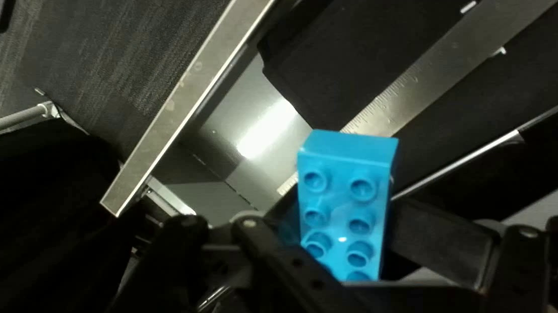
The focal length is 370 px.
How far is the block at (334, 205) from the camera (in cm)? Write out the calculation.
True span ≈ 3.2 cm
Edges: (297, 200), (386, 212)
Span in pixels = sqrt((386 - 297)^2 + (212 - 200)^2) = 90 px
Depth = focal length * true span / span in pixels = 370 * 3.2 / 90 = 13.2 cm
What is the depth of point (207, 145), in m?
0.321
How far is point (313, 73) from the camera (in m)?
0.237
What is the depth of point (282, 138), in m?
0.298
